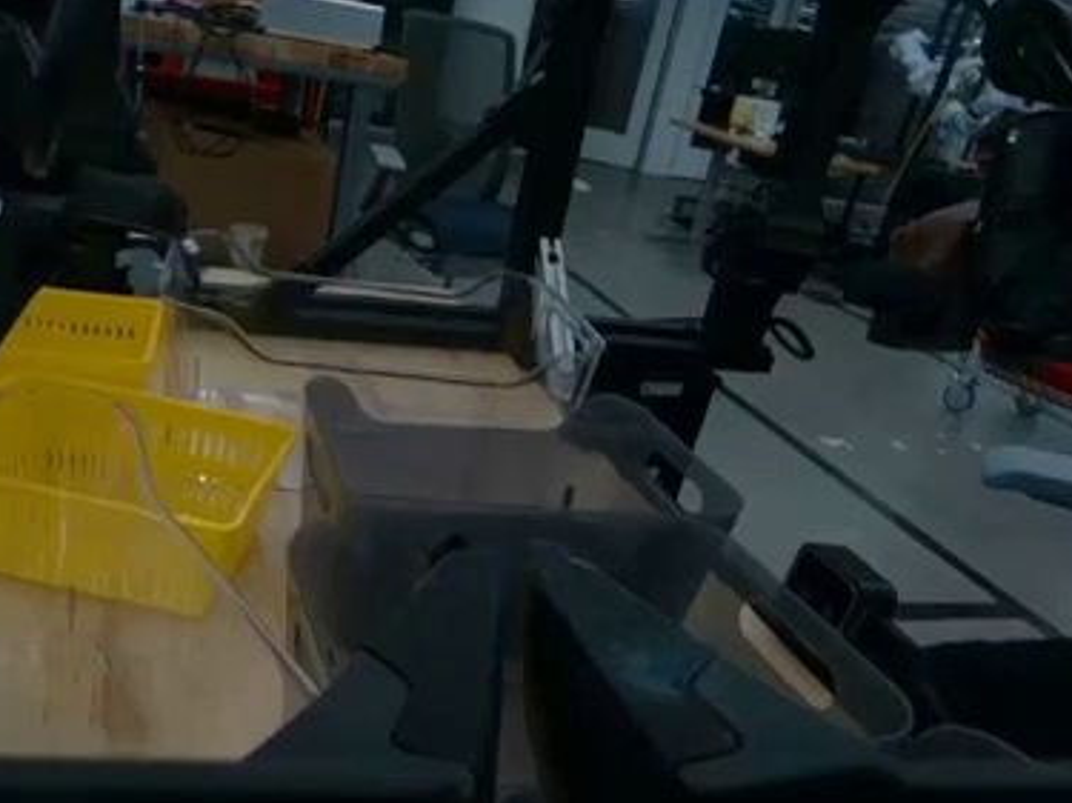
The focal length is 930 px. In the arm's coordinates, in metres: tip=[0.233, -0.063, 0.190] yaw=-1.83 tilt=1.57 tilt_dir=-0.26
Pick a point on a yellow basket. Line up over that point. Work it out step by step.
Yellow basket: at (52, 538)
Going straight down, the gripper lands: below the image
Gap right in the image ≈ -0.160 m
Gap up in the image ≈ 0.277 m
Image right, in the arm's axes = (cos(yaw), sin(yaw)) = (cos(-1.83), sin(-1.83)) = (-0.256, -0.967)
Image up, in the arm's axes = (-sin(yaw), cos(yaw)) = (0.967, -0.256)
Move = gap right × image right + gap up × image up = -0.160 × (-0.256, -0.967) + 0.277 × (0.967, -0.256) = (0.309, 0.084) m
Target = tip + move = (0.233, -0.063) + (0.309, 0.084) = (0.542, 0.021) m
Length of the move = √(0.309² + 0.084²) = 0.320 m
Lined up before the move (within 0.02 m)? 0.320 ≥ 0.02, so no
